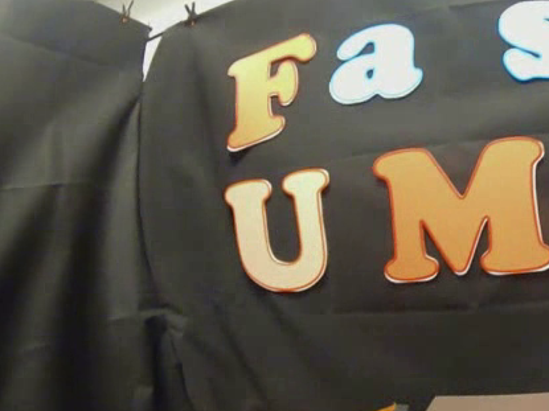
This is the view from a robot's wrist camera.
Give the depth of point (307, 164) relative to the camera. In this image, the depth of point (307, 164) is roughly 1.078 m.
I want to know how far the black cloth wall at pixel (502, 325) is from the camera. The depth of the black cloth wall at pixel (502, 325) is 0.772 m.
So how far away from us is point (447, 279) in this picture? From the look of it, point (447, 279) is 0.848 m from the camera.
